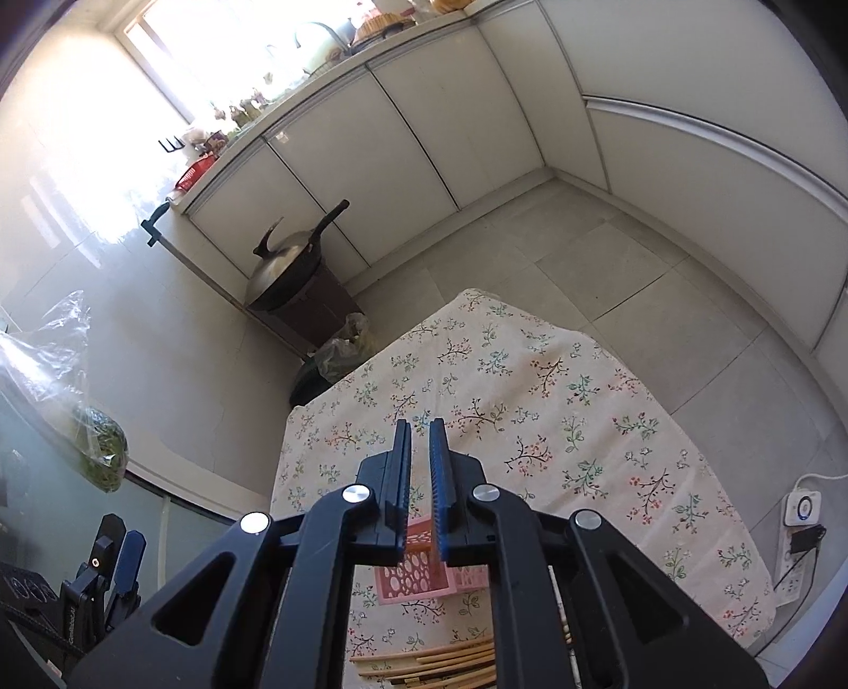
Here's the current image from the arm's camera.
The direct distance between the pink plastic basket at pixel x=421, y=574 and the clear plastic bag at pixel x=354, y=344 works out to 75.0 centimeters.
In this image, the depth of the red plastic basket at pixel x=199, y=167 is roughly 85.4 centimeters.
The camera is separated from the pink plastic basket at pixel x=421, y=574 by 23.6 centimeters.
